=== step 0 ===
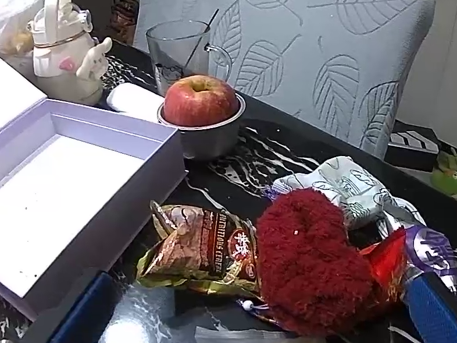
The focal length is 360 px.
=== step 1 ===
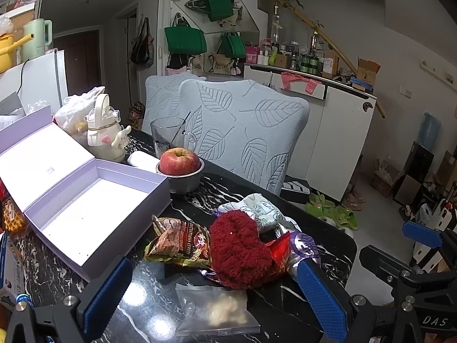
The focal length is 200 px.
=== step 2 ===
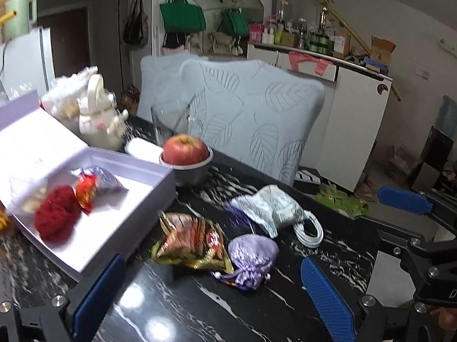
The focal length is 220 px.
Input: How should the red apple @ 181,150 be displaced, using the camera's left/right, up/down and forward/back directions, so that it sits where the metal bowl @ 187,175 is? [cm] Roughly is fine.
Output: Right 1 centimetre, down 4 centimetres, forward 2 centimetres
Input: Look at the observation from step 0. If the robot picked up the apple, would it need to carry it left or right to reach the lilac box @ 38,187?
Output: Left
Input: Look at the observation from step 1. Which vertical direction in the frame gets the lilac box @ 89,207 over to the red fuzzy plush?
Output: Down
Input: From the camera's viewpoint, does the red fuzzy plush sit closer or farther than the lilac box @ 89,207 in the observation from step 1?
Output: Closer
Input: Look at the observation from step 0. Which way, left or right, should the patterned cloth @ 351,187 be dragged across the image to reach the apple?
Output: Left
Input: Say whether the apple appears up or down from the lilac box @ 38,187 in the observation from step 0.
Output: Up
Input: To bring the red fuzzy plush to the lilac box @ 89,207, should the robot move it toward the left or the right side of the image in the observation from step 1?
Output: Left
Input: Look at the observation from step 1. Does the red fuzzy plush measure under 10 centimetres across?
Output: Yes
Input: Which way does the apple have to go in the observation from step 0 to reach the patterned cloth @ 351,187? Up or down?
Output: Down
